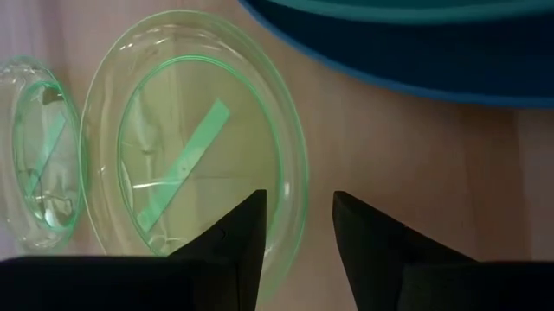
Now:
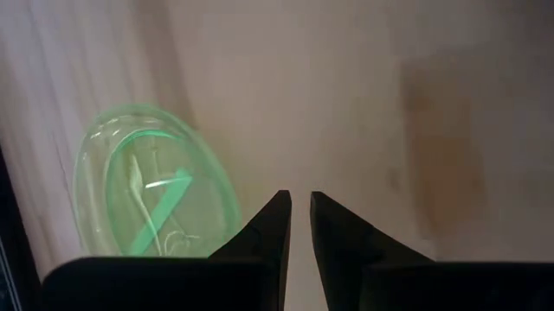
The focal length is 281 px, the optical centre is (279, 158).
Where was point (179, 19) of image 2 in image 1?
out of view
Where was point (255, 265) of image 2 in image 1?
on the gripper
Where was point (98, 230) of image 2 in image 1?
[2, 174]
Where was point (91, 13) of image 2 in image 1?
out of view
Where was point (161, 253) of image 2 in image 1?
[43, 190]
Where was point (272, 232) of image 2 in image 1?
on the gripper
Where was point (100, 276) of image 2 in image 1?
on the gripper
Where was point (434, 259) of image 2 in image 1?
on the gripper
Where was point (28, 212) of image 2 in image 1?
out of view
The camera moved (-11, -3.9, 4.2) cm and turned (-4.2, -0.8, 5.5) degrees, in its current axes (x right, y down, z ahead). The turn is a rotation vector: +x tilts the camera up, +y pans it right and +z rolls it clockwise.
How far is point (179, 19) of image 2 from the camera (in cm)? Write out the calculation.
Same point in image 1: out of view, so can't triangulate
Depth by eye ≈ 16.1 cm
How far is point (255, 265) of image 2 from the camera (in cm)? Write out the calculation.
Same point in image 1: it moves with the camera, so can't triangulate
Depth by eye ≈ 3.5 cm
